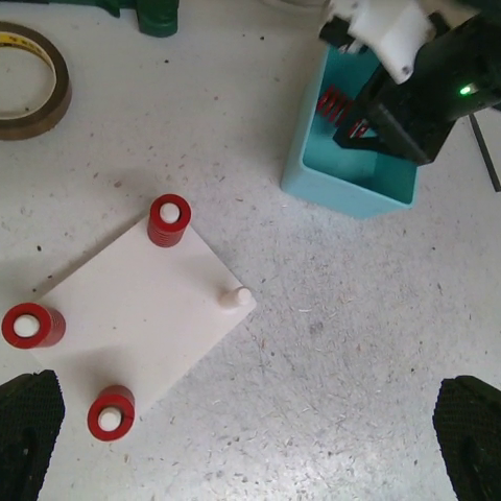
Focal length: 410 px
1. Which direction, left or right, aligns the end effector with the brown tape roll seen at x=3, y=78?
Should be left.
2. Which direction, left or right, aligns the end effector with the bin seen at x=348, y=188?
Should be right.
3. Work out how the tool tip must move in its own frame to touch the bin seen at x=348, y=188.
The TCP reaches the bin seen at x=348, y=188 after a tool-frame translation of 3.1 in right, 1.0 in down and 10.3 in forward.
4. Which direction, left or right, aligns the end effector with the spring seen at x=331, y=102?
Should be right.
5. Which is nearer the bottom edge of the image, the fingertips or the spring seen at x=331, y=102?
The fingertips are nearer the bottom of the image than the spring seen at x=331, y=102.
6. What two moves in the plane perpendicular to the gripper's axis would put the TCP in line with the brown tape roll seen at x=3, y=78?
Move 8.6 in left and 2.3 in up.
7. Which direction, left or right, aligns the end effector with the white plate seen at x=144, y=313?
Should be left.
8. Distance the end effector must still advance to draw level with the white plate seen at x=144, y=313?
8.1 in more.
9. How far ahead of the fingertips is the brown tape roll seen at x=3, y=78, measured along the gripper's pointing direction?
12.2 in from the fingertips.
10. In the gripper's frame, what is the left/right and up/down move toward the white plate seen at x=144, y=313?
It's 3.5 in left and 4.5 in down in the gripper's frame.
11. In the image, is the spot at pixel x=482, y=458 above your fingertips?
No.
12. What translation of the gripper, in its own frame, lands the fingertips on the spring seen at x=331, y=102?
In the end effector's own frame, reaching the spring seen at x=331, y=102 takes a move of 2.6 in right, 1.5 in up and 12.1 in forward.
